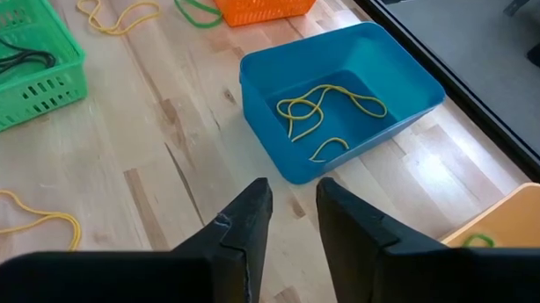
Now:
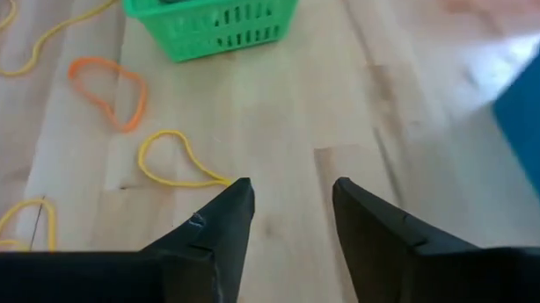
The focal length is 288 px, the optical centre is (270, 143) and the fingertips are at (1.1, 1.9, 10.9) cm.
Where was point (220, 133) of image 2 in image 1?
[44, 181]
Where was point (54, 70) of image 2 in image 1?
out of view
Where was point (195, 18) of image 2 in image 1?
out of view
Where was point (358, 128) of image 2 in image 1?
[155, 149]
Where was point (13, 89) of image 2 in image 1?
out of view
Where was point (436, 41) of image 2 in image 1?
[206, 74]
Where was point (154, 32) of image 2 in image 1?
out of view
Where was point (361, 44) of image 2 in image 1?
[151, 86]
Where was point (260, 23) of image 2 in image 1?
[60, 90]
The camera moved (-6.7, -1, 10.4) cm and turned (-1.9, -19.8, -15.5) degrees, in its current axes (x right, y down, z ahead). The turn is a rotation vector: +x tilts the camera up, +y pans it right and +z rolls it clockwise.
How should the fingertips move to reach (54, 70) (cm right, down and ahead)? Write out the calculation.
Same point in image 1: out of view, so can't triangulate
Depth by eye ≈ 21.0 cm
Right of the camera ≈ -16.0 cm
Down from the camera ≈ -5.4 cm
Offset = (right, down, depth) − fingertips = (-16.0, -5.4, 21.0) − (1.1, 1.9, 10.9) = (-17.1, -7.3, 10.1) cm
Would closing now pinch that exact spot? no
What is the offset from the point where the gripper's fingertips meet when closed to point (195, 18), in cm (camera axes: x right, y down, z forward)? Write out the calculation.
Same point in image 1: out of view, so can't triangulate
Depth by eye ≈ 17.2 cm
Right of the camera = (x − centre x) × depth ÷ focal length = (195 − 270) × 17.2 ÷ 288 = -4.5 cm
Down from the camera = (y − centre y) × depth ÷ focal length = (18 − 143) × 17.2 ÷ 288 = -7.5 cm
Offset = (right, down, depth) − fingertips = (-4.5, -7.5, 17.2) − (1.1, 1.9, 10.9) = (-5.6, -9.4, 6.3) cm
Would closing now pinch that exact spot? no
